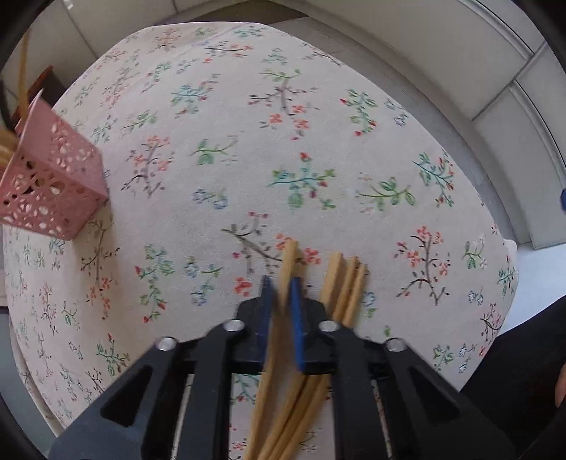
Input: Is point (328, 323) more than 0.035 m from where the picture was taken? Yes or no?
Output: Yes.
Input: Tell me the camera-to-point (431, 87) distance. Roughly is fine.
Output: 0.42 m.
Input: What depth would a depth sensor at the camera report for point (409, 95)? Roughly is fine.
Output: 0.48 m.
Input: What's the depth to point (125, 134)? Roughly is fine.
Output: 0.15 m.
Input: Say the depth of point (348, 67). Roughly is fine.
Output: 0.16 m.
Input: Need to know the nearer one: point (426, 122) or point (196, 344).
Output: Point (196, 344).
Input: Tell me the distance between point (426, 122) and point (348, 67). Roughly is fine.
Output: 0.47 m.
